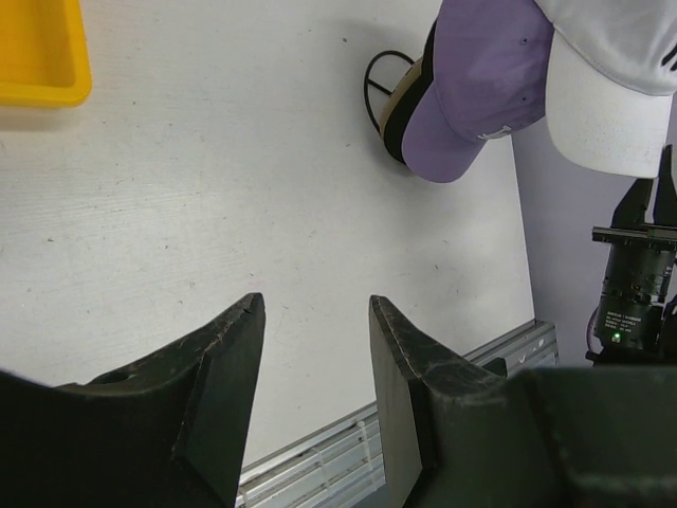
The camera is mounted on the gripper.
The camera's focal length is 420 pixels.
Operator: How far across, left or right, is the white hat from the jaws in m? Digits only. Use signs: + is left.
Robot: -0.248
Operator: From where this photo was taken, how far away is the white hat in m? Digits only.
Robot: 0.357
